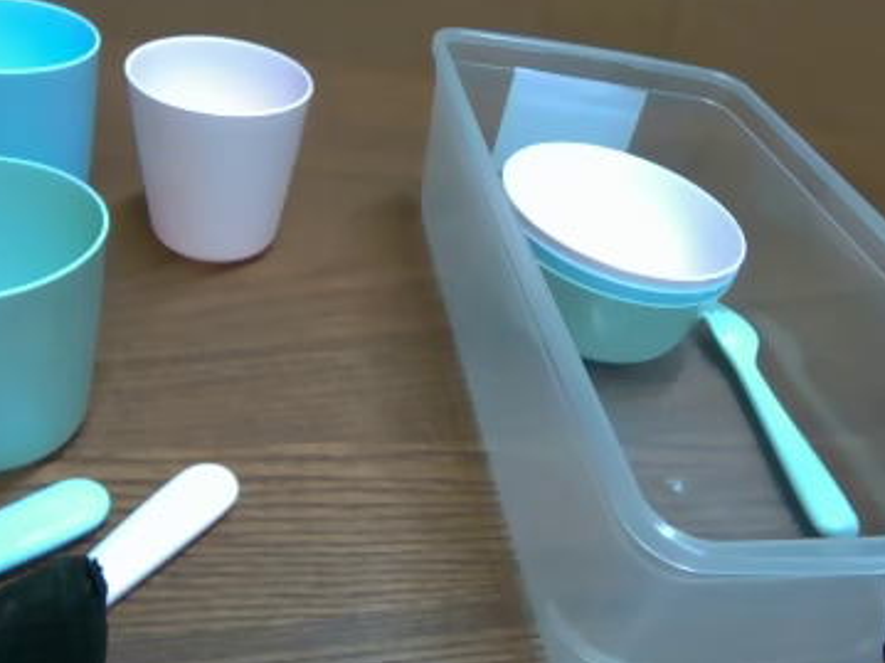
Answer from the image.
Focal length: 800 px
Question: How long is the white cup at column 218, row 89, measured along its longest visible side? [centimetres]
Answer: 10.1 cm

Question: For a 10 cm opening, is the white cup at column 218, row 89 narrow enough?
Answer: yes

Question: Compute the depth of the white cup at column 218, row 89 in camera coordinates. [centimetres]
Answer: 37.1 cm

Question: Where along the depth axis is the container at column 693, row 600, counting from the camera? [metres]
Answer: 0.197 m

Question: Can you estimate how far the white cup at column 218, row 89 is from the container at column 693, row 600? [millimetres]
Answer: 305 mm

